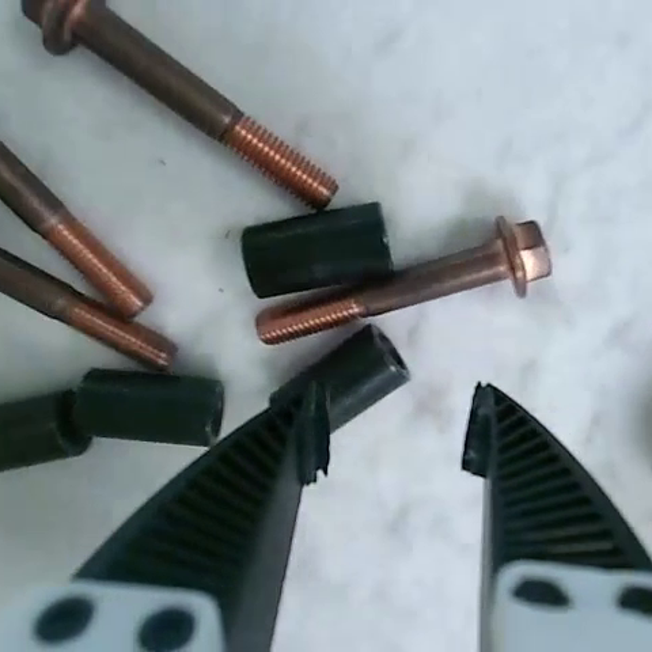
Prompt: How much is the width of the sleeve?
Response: 1.6 centimeters

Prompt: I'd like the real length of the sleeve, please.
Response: 3.2 centimeters

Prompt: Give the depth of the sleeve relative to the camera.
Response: 13.3 centimeters

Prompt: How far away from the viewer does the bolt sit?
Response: 14.0 centimeters

